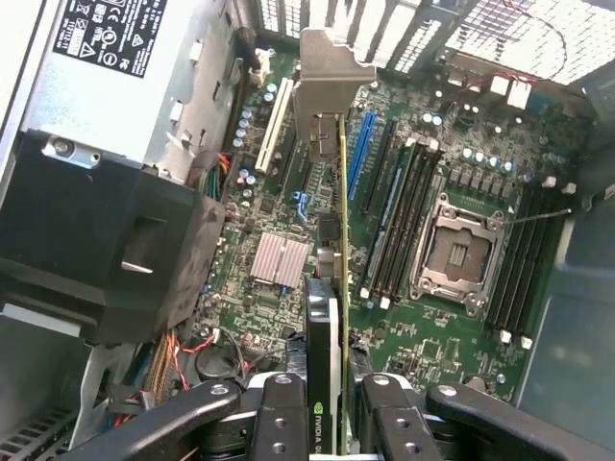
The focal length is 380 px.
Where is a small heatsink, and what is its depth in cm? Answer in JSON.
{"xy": [279, 259], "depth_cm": 34.1}
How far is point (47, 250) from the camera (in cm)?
19.7
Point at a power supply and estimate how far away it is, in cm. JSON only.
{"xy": [125, 57], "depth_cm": 20.2}
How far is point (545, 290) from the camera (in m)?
0.353
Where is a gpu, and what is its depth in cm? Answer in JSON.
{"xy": [326, 318], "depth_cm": 13.0}
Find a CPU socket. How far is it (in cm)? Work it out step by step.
Position in the image: (455, 255)
Edge pixels: (445, 298), (471, 211)
Apparent span = sqrt((471 - 445)^2 + (298 - 211)^2) = 91 px
Actual span ≈ 8.4 cm
Depth = focal length * actual span / apparent span = 380 * 8.4 / 91 = 35.1 cm
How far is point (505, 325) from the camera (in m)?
0.351
